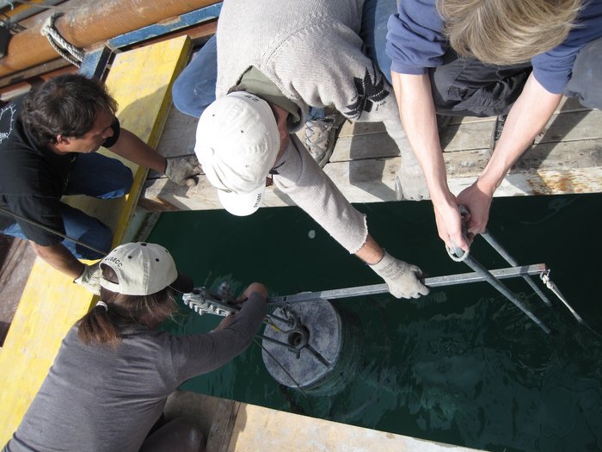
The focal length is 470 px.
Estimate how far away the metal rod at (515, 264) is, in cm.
198.7
